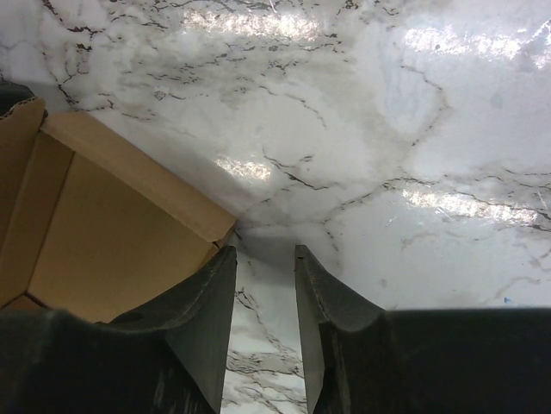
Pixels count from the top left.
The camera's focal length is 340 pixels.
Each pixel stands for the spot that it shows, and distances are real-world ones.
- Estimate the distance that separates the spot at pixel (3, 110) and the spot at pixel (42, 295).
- 11.2 cm
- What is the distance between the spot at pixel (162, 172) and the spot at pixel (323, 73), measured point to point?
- 7.9 cm
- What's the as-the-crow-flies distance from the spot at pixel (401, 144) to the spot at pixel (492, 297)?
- 7.6 cm
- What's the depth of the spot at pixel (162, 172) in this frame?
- 14.8 cm
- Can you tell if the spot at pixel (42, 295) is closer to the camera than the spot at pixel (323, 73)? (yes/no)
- No
